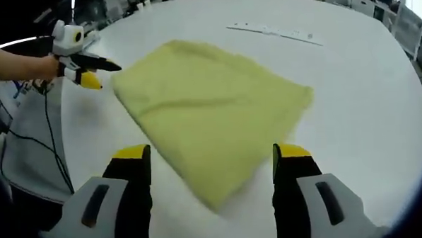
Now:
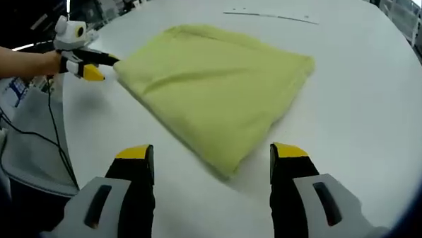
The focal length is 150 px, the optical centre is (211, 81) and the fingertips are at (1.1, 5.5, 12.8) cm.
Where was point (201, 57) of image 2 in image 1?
[198, 80]
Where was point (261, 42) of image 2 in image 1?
[260, 67]
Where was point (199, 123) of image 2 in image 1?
[193, 154]
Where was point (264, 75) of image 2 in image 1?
[259, 107]
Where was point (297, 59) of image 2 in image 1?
[296, 90]
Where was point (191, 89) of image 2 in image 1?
[187, 117]
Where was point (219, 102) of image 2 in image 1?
[213, 134]
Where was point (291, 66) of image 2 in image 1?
[289, 98]
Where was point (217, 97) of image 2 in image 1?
[211, 129]
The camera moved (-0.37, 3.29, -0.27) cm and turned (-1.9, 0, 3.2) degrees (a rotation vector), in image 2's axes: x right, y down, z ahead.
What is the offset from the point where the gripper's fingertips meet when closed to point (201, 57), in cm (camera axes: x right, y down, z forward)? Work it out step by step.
Match in image 1: (198, 80)
Lens distortion: small
Without the rotation = (198, 80) rotated by (1.9, 0, -3.2) degrees = (198, 76)
Disparity in y = 76 − 57 = 19 px
Pixels from centre = 76 − 81 = -5 px
Depth = (focal length × move down − pixels from centre × move ahead) ÷ disparity = (150 × 3.29 − (-5) × (-0.27)) ÷ 19 = (493.5 − 1.35) ÷ 19 = 492.15 ÷ 19 = 25.9 cm
Right of the camera = (x − centre x) × depth ÷ focal length = (201 − 211) × 25.9 ÷ 150 = -1.7 cm
Down from the camera = (y − centre y) × depth ÷ focal length = (57 − 81) × 25.9 ÷ 150 = -4.1 cm
From the fingertips = (right, down, depth) − fingertips = (-1.7, -4.1, 25.9) − (1.1, 5.5, 12.8) = (-2.8, -9.6, 13.1) cm
Between the fingers? no
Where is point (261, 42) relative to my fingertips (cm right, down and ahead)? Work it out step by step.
Match in image 1: (260, 67)
Lens distortion: too large to triangulate
Depth by eye ≈ 25.9 cm
Right of the camera ≈ 9.1 cm
Down from the camera ≈ -7.2 cm
From the fingertips = (right, down, depth) − fingertips = (9.1, -7.2, 25.9) − (1.1, 5.5, 12.8) = (8.0, -12.7, 13.1) cm
Between the fingers? no
